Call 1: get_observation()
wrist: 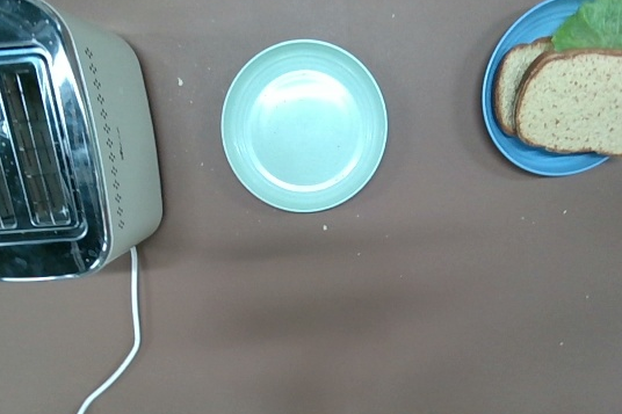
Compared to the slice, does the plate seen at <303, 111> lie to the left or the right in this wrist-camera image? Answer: Left
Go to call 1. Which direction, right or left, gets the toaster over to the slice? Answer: Right
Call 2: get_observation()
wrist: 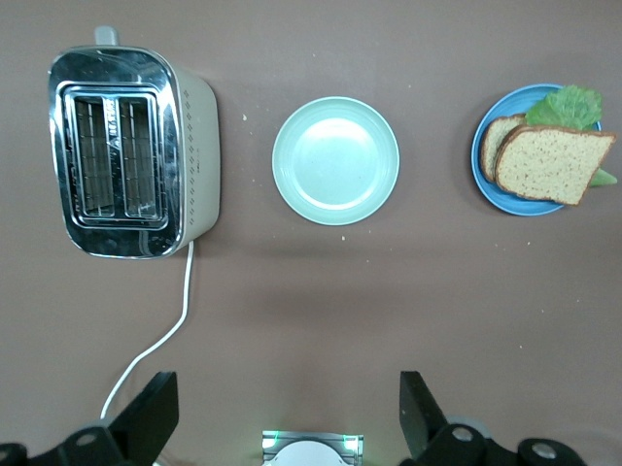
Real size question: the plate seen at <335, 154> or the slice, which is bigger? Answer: The plate
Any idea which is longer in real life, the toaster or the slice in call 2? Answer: The toaster
